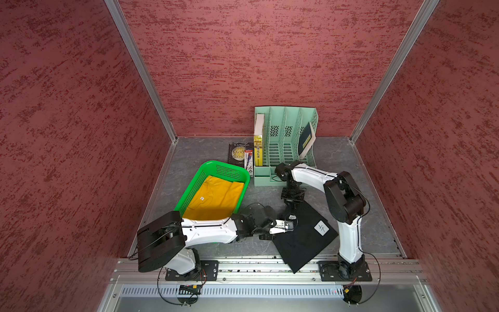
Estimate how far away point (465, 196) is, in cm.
60.6
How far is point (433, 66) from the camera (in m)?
0.717
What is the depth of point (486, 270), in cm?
54.9
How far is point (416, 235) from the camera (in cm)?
78.7
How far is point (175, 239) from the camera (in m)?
0.429
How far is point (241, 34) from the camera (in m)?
0.795
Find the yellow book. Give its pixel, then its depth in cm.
(258, 134), 86.4 cm
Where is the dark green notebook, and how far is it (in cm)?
(307, 137), 102.7 cm
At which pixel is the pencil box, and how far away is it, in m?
(248, 154), 1.093 m
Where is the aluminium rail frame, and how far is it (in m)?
(260, 284), 0.745 m
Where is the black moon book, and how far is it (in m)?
(236, 149), 1.140 m
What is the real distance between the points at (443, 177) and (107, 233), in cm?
124.8
